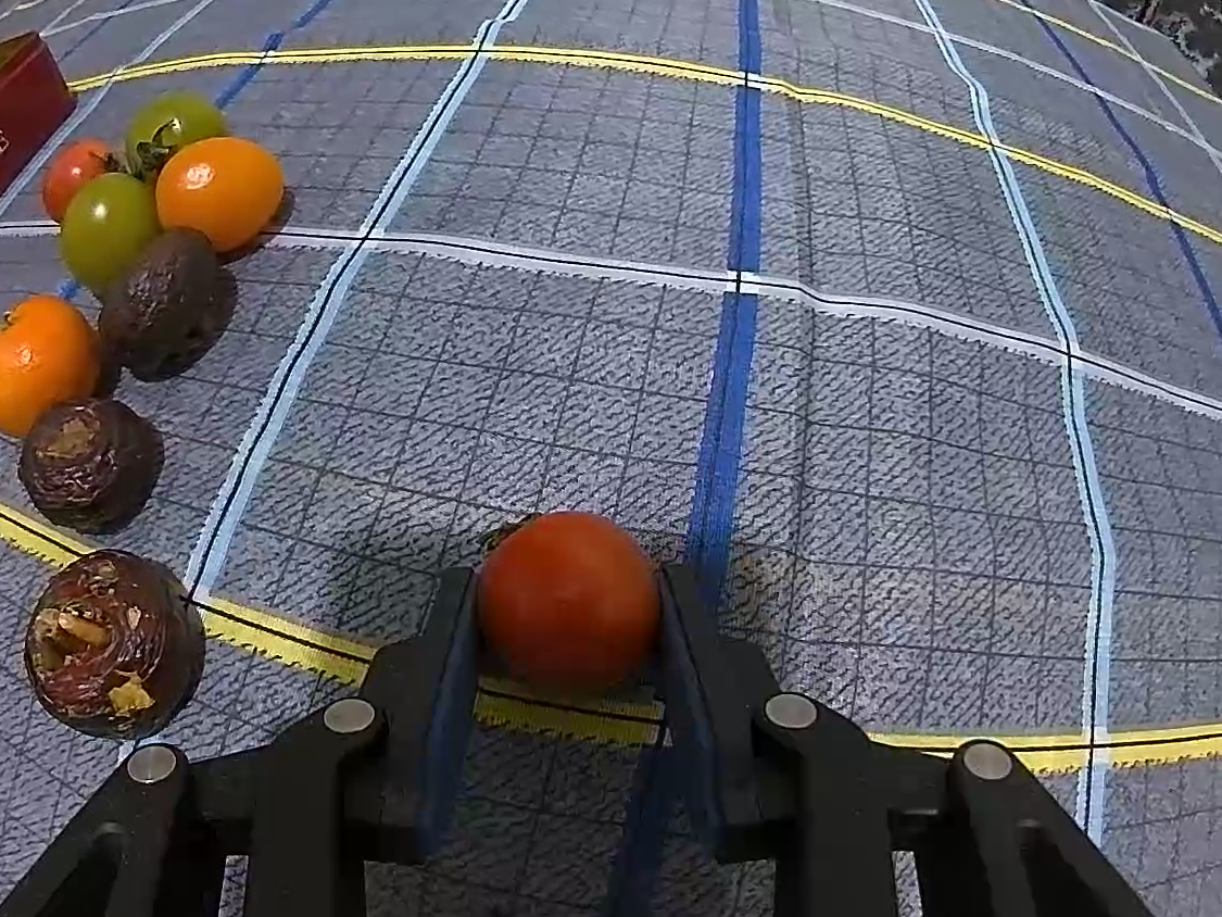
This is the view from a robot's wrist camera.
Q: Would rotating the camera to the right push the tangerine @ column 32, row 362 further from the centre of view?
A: yes
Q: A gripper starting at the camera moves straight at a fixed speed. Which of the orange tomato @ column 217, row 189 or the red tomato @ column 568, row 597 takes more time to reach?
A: the orange tomato
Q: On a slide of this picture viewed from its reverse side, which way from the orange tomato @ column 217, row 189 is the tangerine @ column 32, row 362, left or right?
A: right
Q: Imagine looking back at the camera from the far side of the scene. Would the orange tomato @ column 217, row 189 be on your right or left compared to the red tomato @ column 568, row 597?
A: right
